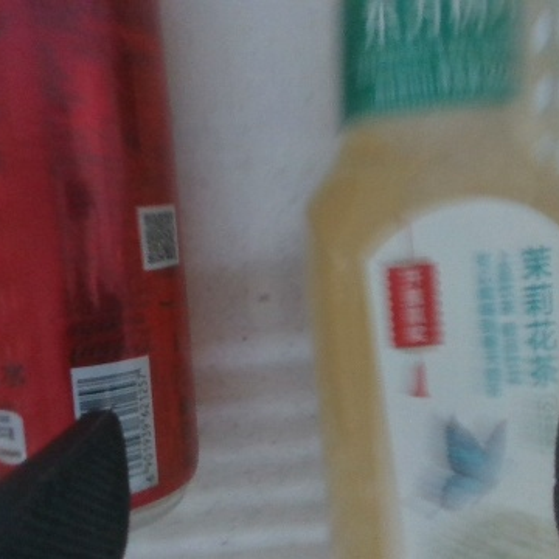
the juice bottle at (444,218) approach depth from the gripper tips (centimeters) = 6.3
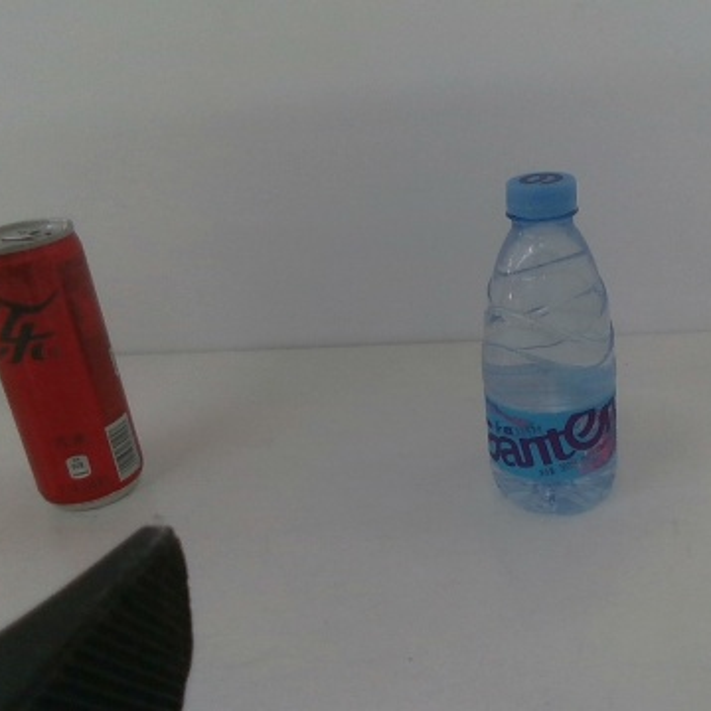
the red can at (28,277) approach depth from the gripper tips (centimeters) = 30.9
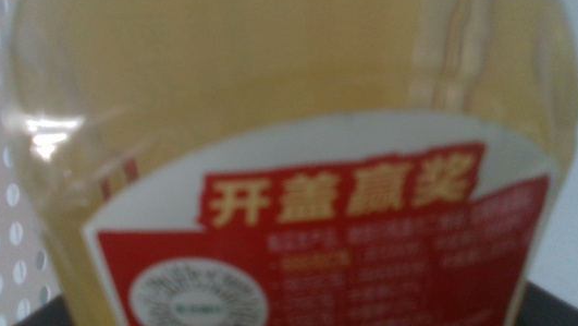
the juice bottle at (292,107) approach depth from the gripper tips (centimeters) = 16.8
